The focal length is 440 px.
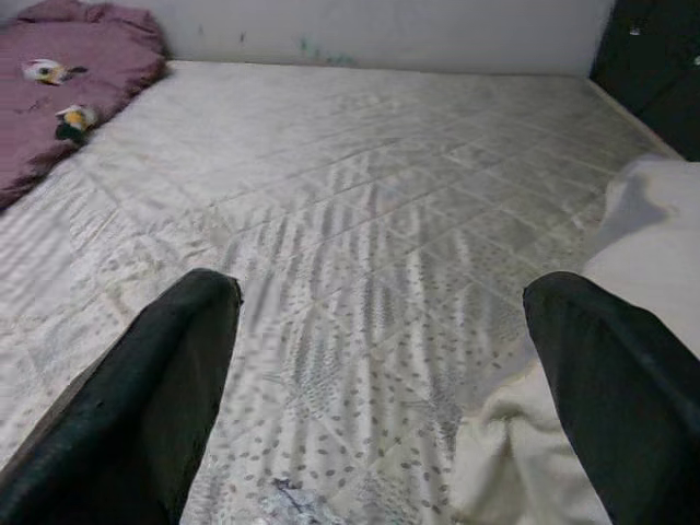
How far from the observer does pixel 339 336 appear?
0.516 meters

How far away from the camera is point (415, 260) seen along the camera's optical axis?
2.052ft

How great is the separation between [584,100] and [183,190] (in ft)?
3.230

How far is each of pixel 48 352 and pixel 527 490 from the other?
0.501m

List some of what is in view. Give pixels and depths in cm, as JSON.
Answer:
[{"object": "wrapper", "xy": [290, 498], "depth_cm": 37.5}]

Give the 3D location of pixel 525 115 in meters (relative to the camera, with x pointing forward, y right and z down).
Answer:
(1.032, 0.412, -0.338)

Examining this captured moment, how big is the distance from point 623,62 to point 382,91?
59.2cm

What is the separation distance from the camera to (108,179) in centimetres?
78.1

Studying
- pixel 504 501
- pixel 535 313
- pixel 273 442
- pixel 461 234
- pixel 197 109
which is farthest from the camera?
pixel 197 109

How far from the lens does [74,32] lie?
1.164 m

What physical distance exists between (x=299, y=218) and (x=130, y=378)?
0.646m

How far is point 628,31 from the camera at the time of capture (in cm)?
107.1

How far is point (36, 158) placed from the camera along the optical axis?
0.787m

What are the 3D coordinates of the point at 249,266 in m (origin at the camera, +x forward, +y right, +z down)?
(0.609, -0.136, 0.008)

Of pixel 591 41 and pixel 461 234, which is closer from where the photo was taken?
pixel 461 234

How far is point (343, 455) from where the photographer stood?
0.407 meters

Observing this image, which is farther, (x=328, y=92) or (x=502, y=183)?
(x=328, y=92)

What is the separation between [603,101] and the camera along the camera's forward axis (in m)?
1.103
